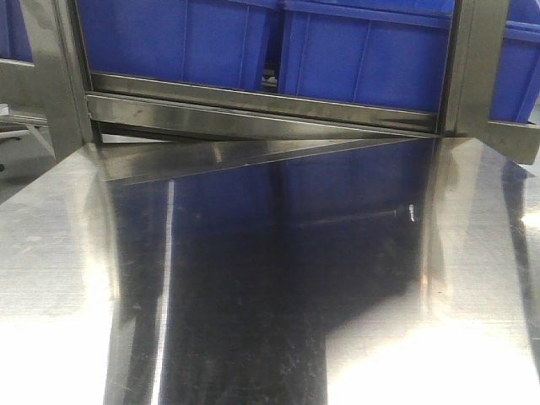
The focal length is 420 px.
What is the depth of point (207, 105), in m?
0.697
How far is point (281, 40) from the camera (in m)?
0.719
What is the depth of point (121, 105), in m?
0.657
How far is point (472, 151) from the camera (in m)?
0.674
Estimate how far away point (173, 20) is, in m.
0.702
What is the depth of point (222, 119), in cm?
66.8
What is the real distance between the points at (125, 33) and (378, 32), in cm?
42.6
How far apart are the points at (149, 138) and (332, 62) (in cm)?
34.8
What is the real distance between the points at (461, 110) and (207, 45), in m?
0.433
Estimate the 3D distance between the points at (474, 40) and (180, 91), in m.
0.459
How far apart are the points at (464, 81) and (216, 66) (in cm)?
40.7
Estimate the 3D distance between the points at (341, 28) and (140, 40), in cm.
34.1
